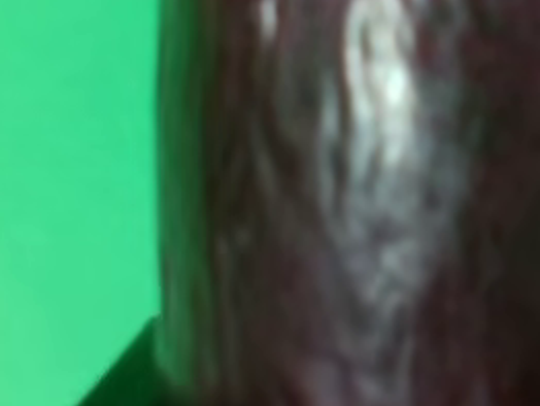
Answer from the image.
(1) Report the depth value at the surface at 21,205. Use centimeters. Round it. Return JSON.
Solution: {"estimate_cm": 21}
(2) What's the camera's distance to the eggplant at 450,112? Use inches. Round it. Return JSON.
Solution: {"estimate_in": 3}
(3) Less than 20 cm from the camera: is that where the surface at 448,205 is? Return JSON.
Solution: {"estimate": true}
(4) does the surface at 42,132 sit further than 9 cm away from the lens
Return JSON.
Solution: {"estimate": true}
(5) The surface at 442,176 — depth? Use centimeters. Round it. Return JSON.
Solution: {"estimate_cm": 8}
